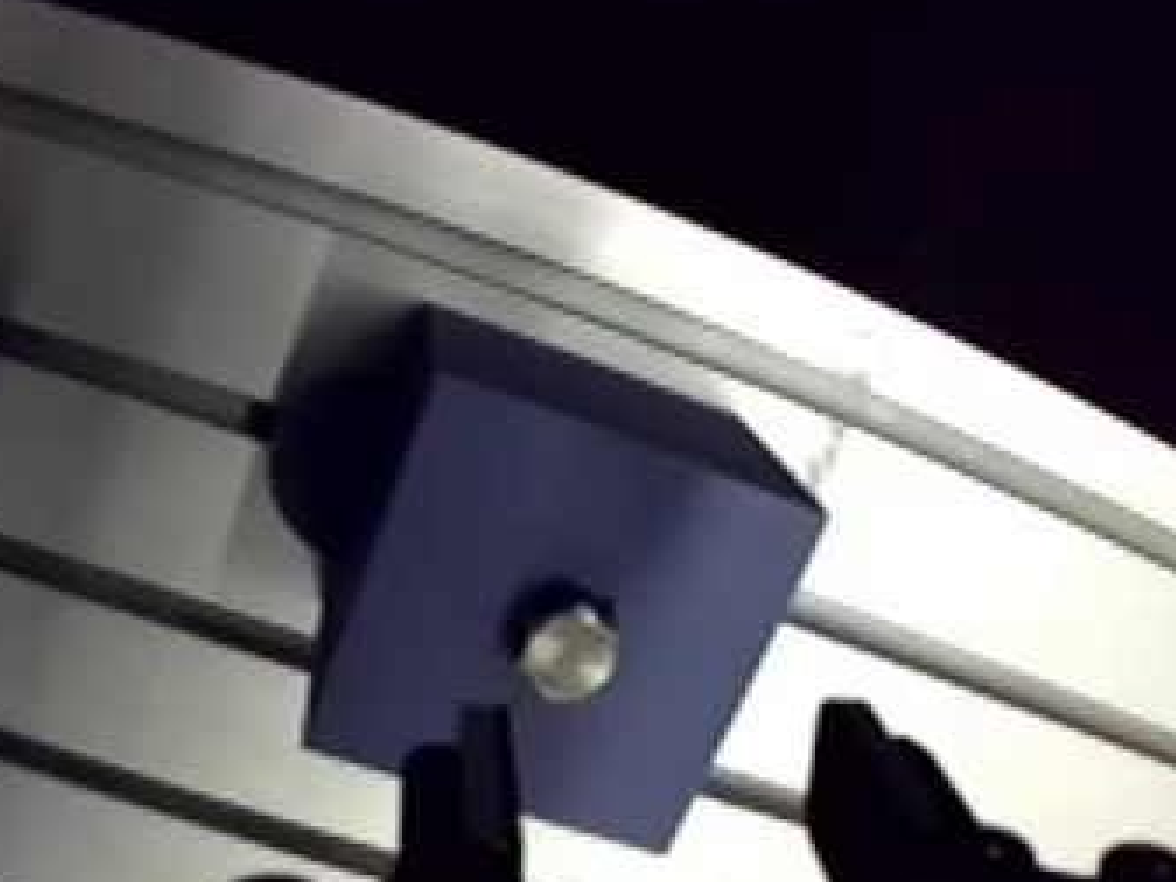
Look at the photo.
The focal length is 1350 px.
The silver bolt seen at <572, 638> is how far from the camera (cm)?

Its depth is about 23.1 cm.

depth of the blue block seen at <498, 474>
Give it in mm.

The camera is 227 mm from the blue block seen at <498, 474>.

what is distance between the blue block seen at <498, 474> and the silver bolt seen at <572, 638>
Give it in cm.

Around 3.1 cm, point to point.

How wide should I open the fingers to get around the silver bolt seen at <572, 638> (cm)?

Around 1.6 cm, I'd say.

